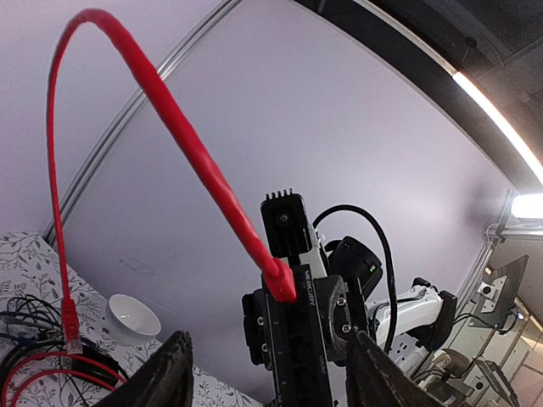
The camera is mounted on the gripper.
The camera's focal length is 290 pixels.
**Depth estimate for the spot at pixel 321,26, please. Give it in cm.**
About 72.8 cm

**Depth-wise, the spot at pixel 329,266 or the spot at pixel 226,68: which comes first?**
The spot at pixel 329,266

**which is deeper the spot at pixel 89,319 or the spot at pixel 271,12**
The spot at pixel 271,12

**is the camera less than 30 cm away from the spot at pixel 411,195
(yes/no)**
No

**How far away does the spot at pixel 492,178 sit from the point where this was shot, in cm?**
About 73.1 cm

